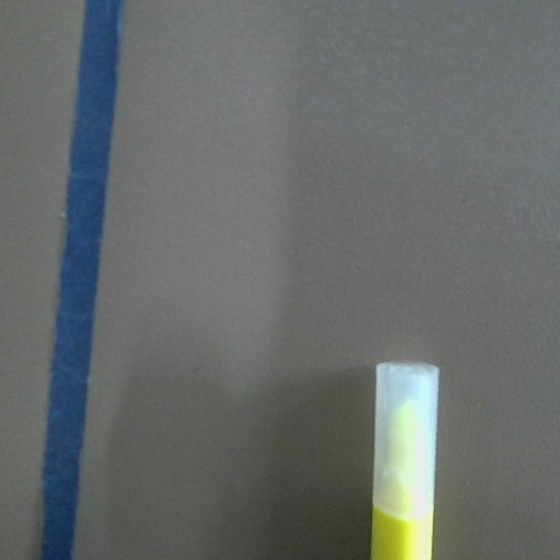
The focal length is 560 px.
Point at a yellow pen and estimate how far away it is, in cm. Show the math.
Position in the image: (406, 384)
Edges: (374, 471), (433, 472)
Apparent size = √((433 - 374)² + (472 - 471)²) = 59 px
Real size ≈ 1.5 cm
Depth = focal length · real size / apparent size = 560 · 1.5 / 59 = 14.2 cm
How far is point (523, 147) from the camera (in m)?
0.145
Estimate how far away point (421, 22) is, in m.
0.143
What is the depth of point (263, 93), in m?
0.144
